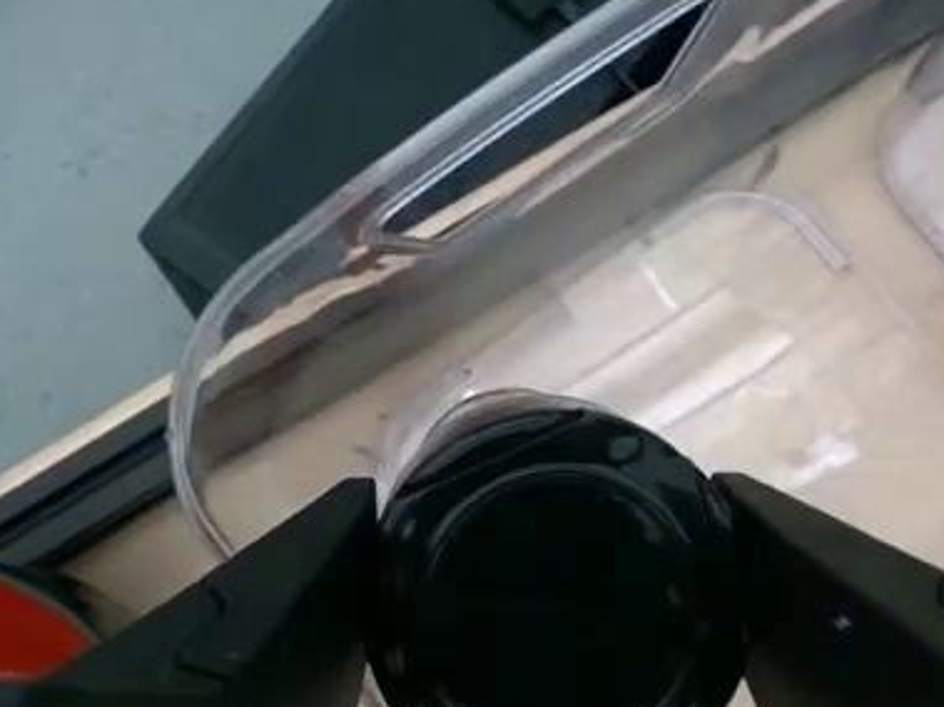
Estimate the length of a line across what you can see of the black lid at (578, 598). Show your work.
Actual size ≈ 4.1 cm
Edge pixels: (376, 585), (741, 609)
Size in pixels = √((741 − 376)² + (609 − 585)²) = 366 px
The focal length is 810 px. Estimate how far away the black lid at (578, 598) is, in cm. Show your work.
Distance = focal length × actual size ÷ size in pixels = 810 × 4.1 ÷ 366 = 9.1 cm
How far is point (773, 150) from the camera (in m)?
0.23
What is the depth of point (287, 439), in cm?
21.8
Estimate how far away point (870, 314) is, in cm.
21.8
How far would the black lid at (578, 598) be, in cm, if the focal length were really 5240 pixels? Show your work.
Distance = focal length × actual size ÷ size in pixels = 5240 × 4.1 ÷ 366 = 58.7 cm
